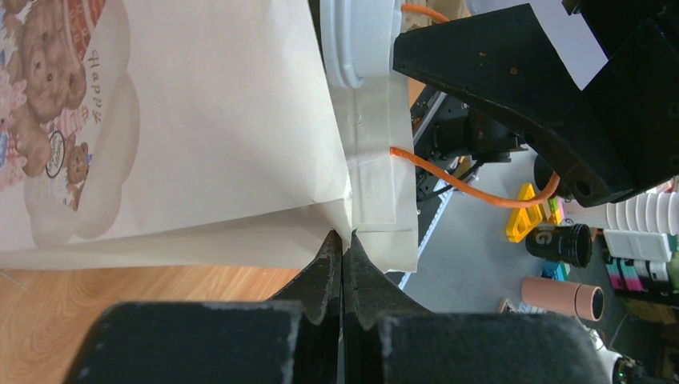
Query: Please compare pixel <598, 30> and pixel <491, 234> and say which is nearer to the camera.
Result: pixel <598, 30>
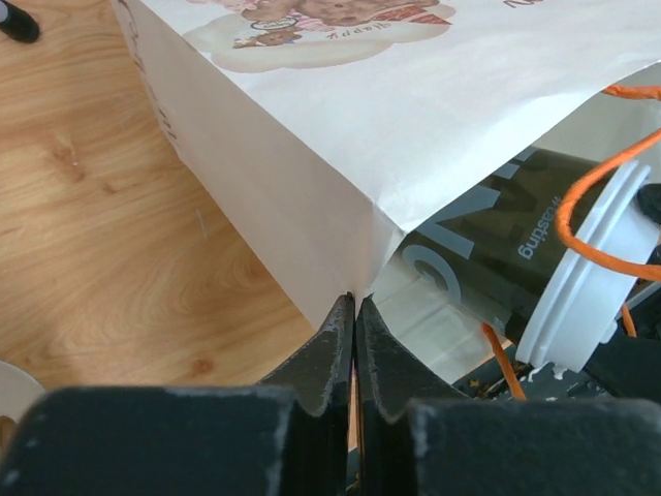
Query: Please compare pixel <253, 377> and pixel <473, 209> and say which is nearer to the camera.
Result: pixel <473, 209>
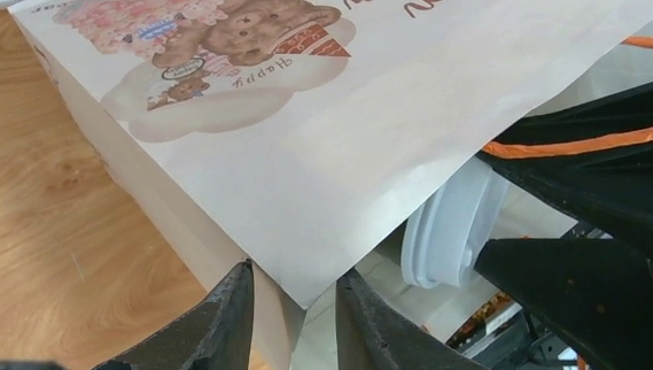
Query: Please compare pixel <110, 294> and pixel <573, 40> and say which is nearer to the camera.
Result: pixel <573, 40>
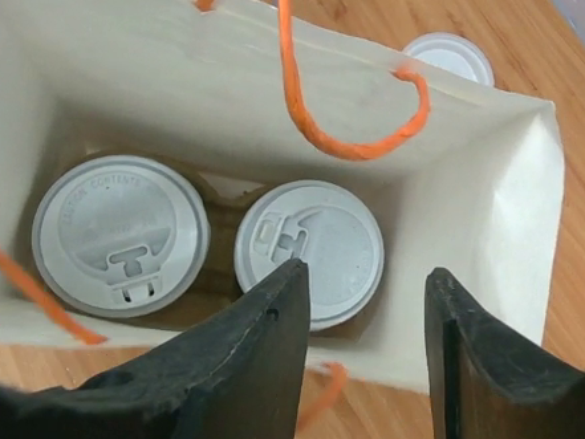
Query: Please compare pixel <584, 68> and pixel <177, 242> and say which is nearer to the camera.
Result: pixel <177, 242>
